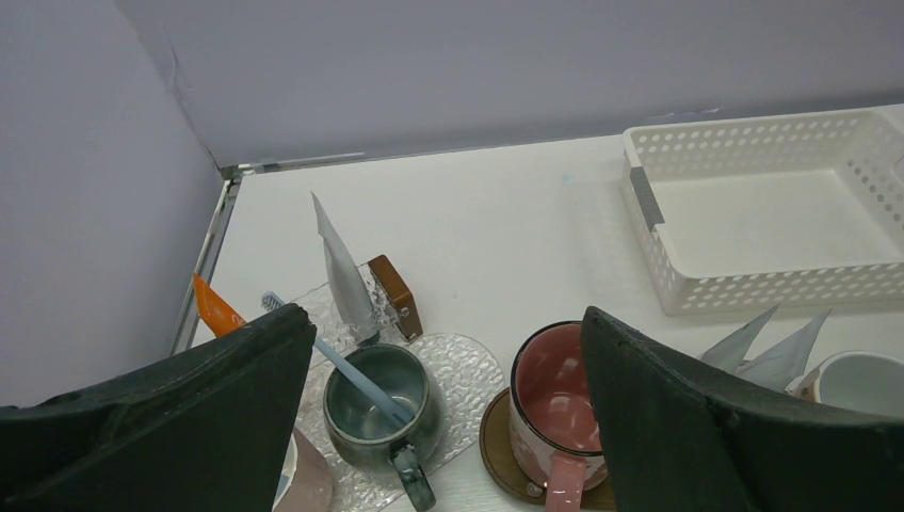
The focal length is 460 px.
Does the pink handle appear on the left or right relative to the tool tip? right
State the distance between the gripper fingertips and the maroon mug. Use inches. 8.0
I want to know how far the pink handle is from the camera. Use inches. 10.3
